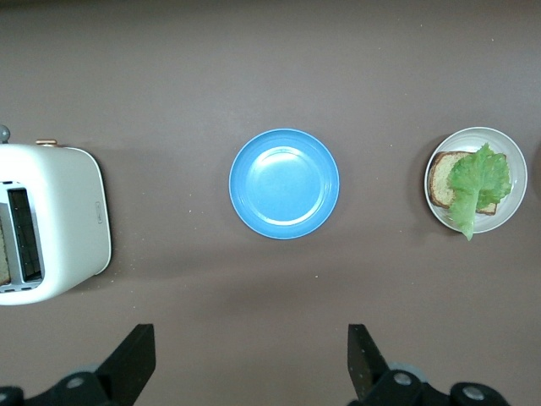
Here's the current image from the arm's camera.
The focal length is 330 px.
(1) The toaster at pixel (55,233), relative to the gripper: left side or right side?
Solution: left
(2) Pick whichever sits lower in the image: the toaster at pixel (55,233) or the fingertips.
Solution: the fingertips
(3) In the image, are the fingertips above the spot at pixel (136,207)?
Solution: no
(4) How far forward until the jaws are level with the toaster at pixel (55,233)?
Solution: about 28 centimetres
